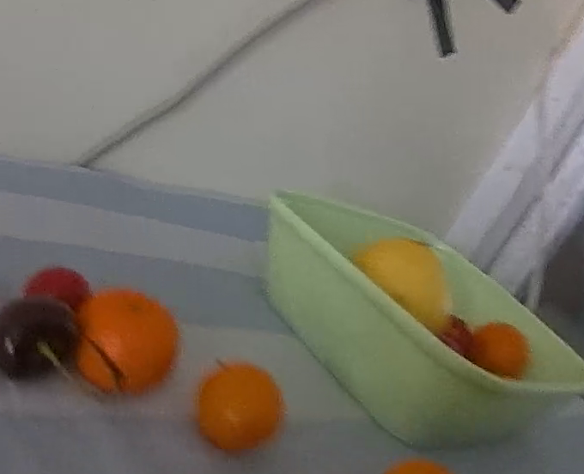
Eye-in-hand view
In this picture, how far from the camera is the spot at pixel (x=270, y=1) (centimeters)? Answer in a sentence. The spot at pixel (x=270, y=1) is at a depth of 43.6 cm.
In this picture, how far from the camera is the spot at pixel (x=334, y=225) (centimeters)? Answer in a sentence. The spot at pixel (x=334, y=225) is at a depth of 39.0 cm.
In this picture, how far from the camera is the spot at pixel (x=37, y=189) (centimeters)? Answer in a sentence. The spot at pixel (x=37, y=189) is at a depth of 34.5 cm.
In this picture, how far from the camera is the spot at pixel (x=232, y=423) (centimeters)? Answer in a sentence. The spot at pixel (x=232, y=423) is at a depth of 20.0 cm.
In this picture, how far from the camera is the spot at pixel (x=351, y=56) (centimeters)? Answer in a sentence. The spot at pixel (x=351, y=56) is at a depth of 50.3 cm.
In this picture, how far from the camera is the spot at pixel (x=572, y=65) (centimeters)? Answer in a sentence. The spot at pixel (x=572, y=65) is at a depth of 62.2 cm.
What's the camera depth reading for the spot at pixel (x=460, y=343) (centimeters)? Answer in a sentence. The spot at pixel (x=460, y=343) has a depth from the camera of 35.2 cm.
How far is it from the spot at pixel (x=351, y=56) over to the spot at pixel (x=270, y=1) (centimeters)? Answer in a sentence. In the real scene, the spot at pixel (x=351, y=56) and the spot at pixel (x=270, y=1) are separated by 9.3 cm, point to point.
